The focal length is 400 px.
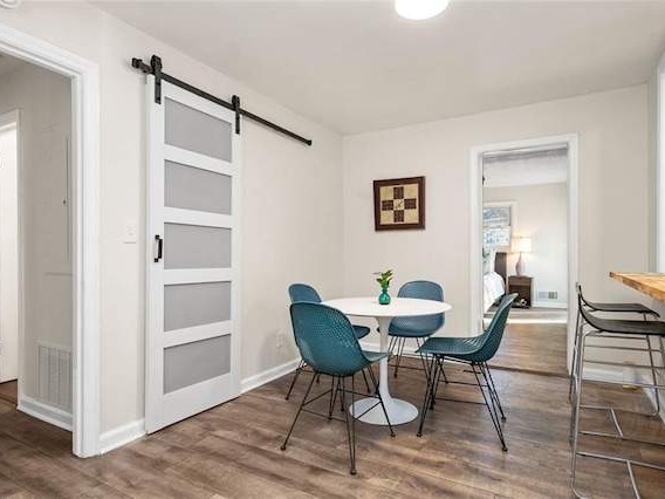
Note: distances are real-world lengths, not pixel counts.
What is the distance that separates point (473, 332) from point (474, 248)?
0.82m

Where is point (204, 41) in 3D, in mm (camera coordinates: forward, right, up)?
(2590, -824, 1337)

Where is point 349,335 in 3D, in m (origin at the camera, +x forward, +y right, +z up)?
(2.03, 0.09, -0.44)

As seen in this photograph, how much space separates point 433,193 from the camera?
13.6 feet

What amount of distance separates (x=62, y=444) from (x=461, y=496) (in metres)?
2.19

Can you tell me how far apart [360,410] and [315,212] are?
6.97 feet

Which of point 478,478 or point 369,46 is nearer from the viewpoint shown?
point 478,478

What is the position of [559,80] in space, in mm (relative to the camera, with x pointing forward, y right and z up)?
(3124, 1796, 1341)

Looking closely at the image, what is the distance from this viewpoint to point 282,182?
369cm

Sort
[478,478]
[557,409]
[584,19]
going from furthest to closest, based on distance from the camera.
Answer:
[557,409]
[584,19]
[478,478]

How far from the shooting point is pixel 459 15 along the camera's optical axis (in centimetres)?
225

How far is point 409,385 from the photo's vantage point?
3.24 meters

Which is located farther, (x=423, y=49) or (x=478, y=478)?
(x=423, y=49)

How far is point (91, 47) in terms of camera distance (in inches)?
87.1

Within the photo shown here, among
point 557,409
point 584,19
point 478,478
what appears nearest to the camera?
point 478,478

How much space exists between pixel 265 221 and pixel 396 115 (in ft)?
5.59

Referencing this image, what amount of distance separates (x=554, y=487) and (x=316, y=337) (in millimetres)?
1302

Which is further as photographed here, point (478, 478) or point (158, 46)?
point (158, 46)

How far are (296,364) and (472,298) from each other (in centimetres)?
183

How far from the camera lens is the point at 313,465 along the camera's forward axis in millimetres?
2046

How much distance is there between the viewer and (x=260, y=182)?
3.43 metres

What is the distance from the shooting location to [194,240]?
2742mm

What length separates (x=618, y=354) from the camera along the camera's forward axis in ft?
10.8
